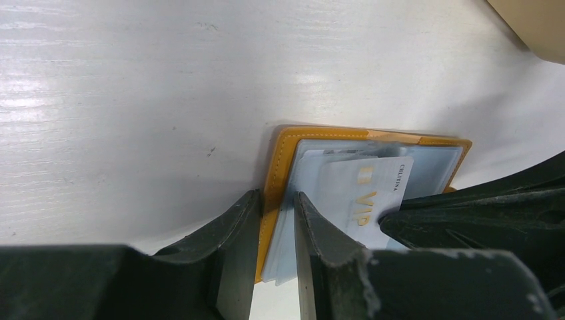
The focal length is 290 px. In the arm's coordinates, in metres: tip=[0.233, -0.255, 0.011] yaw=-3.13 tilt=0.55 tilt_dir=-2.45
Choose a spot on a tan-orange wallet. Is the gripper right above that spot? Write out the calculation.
Tan-orange wallet: pixel (293, 133)
Where the gripper would land: (277, 195)
Offset right in the image ≈ 0.009 m
Offset up in the image ≈ 0.033 m
Image right, in the arm's axes = (cos(yaw), sin(yaw)) = (cos(-3.13), sin(-3.13)) = (-1.000, -0.012)
Image up, in the arm's axes = (-sin(yaw), cos(yaw)) = (0.012, -1.000)
Move = offset right · image right + offset up · image up = 0.009 · (-1.000, -0.012) + 0.033 · (0.012, -1.000) = (-0.009, -0.033) m
New position = tip + move = (0.233, -0.255) + (-0.009, -0.033) = (0.224, -0.288) m
Distance to move = √((-0.009)² + (-0.033)²) = 0.034 m
Lined up (within 0.02 m)? 0.034 ≥ 0.02, so no
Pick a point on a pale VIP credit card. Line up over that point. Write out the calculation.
Pale VIP credit card: pixel (362, 187)
Where the gripper would land: (277, 195)
Offset right in the image ≈ 0.049 m
Offset up in the image ≈ -0.006 m, after correcting for the viewing angle (in raw pixels, the point is above the landing spot)
Image right, in the arm's axes = (cos(yaw), sin(yaw)) = (cos(-3.13), sin(-3.13)) = (-1.000, -0.012)
Image up, in the arm's axes = (-sin(yaw), cos(yaw)) = (0.012, -1.000)
Move = offset right · image right + offset up · image up = 0.049 · (-1.000, -0.012) + (-0.006) · (0.012, -1.000) = (-0.049, 0.005) m
New position = tip + move = (0.233, -0.255) + (-0.049, 0.005) = (0.184, -0.250) m
Distance to move = √((-0.049)² + 0.005²) = 0.049 m
Lined up before moving (within 0.02 m)? 0.049 ≥ 0.02, so no
